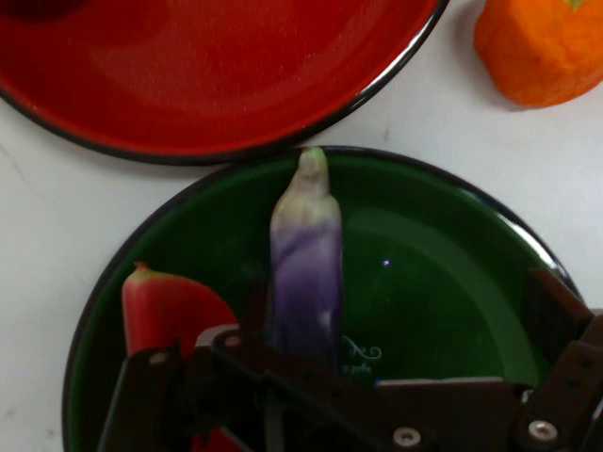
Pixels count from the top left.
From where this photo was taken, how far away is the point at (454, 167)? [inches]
Estimated at 10.1 inches.

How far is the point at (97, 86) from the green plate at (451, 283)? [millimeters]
roughly 176 millimeters

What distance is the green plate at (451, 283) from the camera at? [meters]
Somewhere near 0.243 meters.

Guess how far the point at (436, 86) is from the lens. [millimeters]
Close to 259 millimeters.

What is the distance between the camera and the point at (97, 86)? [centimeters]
I'd say 25.2 centimeters.

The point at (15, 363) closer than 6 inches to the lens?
no

